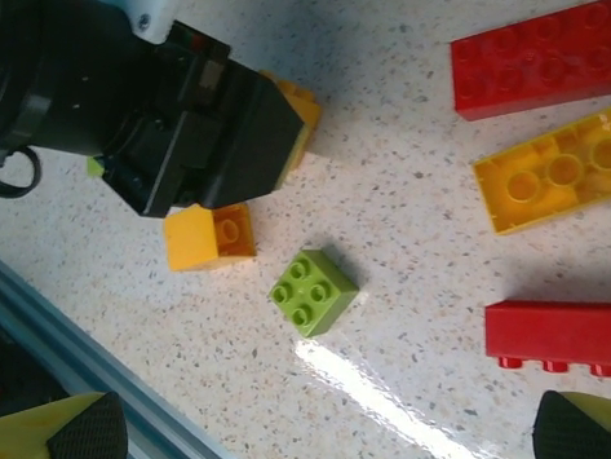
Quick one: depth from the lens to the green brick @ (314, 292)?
25 cm
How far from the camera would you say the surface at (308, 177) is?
28 cm
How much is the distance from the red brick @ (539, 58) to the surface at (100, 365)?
35 cm
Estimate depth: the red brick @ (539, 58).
19 cm
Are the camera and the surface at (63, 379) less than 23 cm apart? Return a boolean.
false
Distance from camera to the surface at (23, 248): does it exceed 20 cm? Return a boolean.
true
